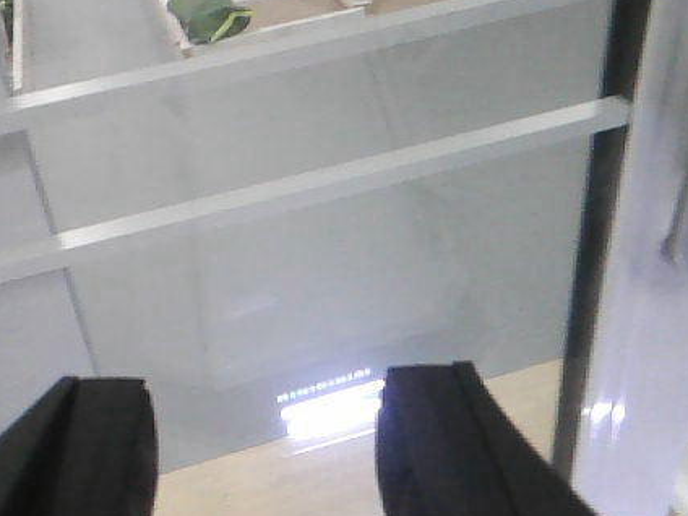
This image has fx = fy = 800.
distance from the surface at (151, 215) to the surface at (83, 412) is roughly 26.3 centimetres
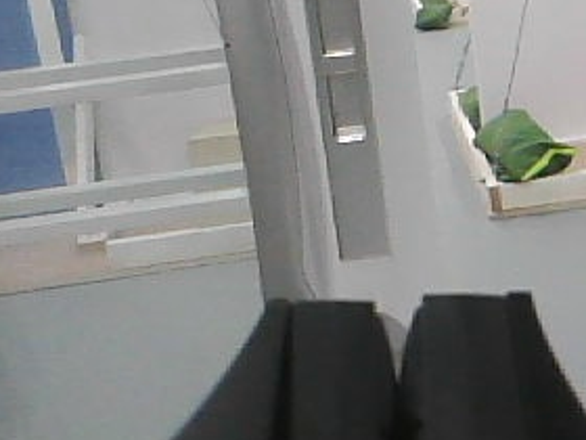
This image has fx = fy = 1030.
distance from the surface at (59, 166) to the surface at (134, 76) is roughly 6.3 centimetres
